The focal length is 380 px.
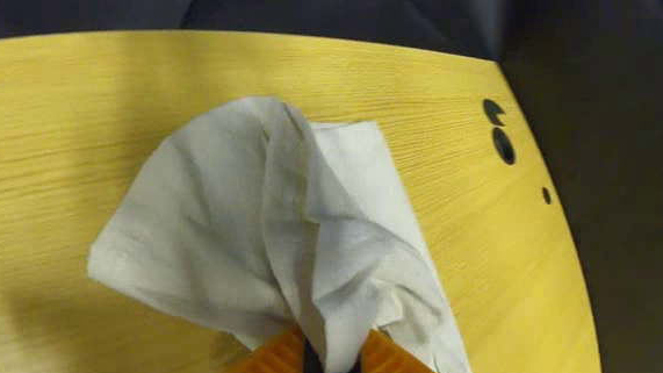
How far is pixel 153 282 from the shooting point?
133mm

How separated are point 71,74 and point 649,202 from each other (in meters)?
0.566

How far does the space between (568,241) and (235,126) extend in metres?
0.479

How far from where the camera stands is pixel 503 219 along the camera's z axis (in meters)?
0.338

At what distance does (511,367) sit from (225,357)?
256mm

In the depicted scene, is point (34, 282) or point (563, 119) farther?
point (563, 119)

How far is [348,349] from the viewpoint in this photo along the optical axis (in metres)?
0.106

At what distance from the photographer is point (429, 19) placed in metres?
0.488

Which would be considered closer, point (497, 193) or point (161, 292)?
point (161, 292)

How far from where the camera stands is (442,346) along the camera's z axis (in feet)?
0.701

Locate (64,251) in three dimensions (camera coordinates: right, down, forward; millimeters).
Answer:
(-110, 32, 122)

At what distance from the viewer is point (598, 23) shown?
1.045ft

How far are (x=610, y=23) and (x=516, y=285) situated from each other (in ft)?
1.168

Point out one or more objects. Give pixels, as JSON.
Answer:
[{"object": "trousers", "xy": [259, 216]}]

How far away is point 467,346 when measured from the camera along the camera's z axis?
9.42 inches

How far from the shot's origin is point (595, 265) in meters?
0.429

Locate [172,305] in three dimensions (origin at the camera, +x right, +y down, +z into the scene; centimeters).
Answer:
(-6.5, 5.5, 13.5)

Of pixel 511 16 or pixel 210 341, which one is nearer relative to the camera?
pixel 210 341
